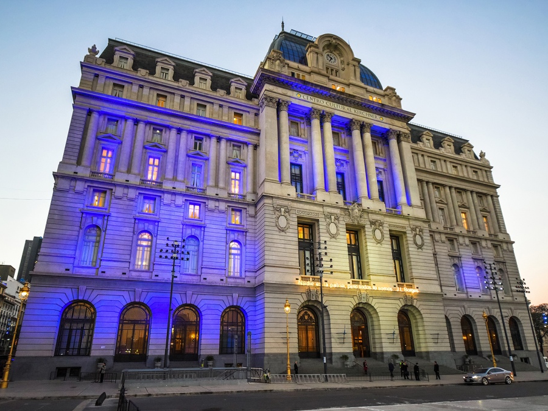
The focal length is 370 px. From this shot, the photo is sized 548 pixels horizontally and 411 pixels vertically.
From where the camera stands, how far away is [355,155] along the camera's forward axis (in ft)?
151

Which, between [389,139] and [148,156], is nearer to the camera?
[148,156]

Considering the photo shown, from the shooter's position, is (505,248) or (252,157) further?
(505,248)

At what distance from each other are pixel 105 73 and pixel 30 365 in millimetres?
29080

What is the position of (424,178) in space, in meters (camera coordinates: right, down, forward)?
(22.32, -4.07, 54.28)

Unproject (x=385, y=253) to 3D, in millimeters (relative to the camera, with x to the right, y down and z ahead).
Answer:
(12630, 5440, 41775)

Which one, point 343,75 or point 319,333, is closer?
point 319,333

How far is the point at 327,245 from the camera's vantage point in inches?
1560

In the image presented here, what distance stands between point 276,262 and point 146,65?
1121 inches

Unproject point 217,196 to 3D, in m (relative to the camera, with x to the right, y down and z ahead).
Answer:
(-6.00, -0.92, 39.68)

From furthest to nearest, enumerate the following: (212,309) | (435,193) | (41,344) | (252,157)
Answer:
(435,193) > (252,157) > (212,309) > (41,344)

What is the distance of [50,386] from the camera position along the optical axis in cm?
2472

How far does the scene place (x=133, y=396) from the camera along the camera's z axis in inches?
773

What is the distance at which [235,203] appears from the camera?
4056 centimetres

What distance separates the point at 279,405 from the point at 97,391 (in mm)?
12105

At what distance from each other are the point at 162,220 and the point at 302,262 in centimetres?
1517

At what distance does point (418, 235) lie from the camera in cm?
4449

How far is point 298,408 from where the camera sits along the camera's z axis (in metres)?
15.8

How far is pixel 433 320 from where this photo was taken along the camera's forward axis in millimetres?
40861

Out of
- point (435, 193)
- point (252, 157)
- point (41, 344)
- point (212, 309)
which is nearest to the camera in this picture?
point (41, 344)

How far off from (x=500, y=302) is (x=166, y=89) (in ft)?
169

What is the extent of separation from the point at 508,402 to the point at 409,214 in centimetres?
2973

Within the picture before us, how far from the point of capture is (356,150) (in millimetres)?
46190
